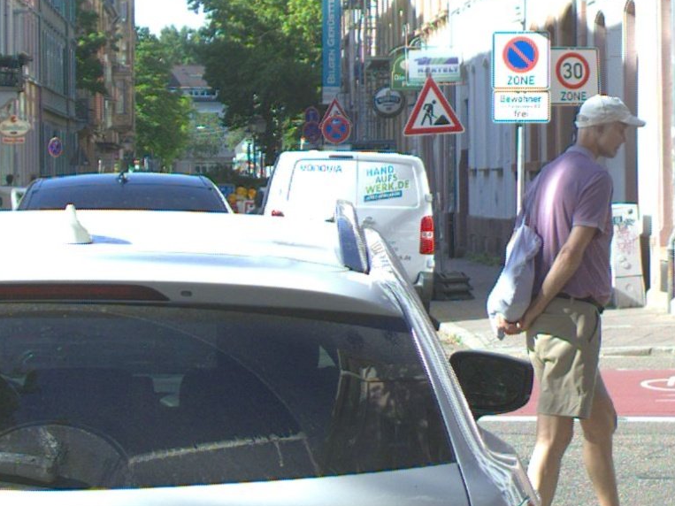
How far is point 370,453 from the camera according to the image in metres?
4.65

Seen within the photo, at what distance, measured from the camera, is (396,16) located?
7822 cm

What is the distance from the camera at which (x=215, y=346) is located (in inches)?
194

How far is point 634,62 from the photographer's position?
1452 inches

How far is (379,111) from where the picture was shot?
2917 inches

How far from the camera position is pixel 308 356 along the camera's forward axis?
490 centimetres

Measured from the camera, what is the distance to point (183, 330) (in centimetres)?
496

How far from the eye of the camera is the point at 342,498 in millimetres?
4594

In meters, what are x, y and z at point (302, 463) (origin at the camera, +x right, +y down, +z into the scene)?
(-0.05, 0.32, 4.65)

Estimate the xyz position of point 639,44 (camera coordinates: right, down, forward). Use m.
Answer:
(3.65, -2.50, 36.71)

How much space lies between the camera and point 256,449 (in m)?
5.17
